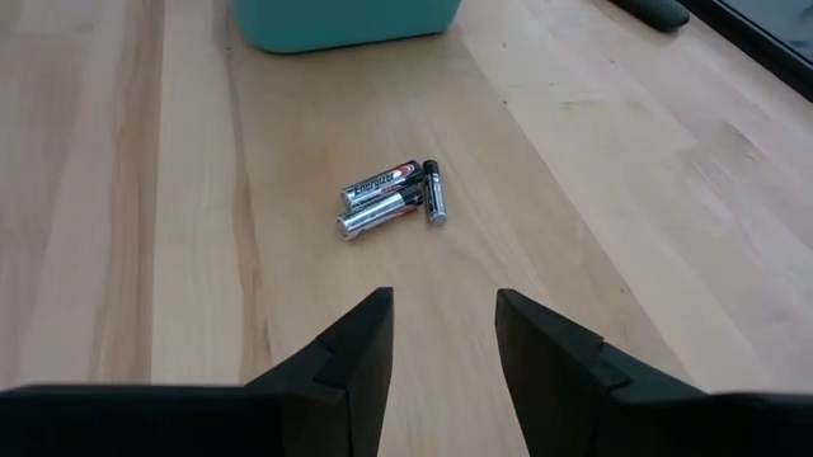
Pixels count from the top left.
(1) I'm trying to figure out where the small battery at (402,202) is compared to the tips of the gripper fingers. Can you give me x, y, z in millimetres? The axes follow the camera: x forward, y left, z up.
Solution: 118, 15, 35
